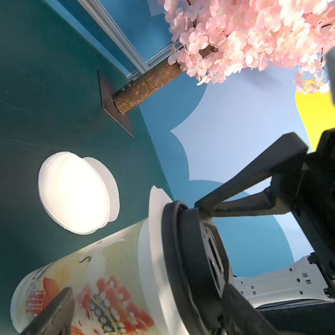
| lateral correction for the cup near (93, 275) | left |
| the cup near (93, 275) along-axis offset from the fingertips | 0.02 m |
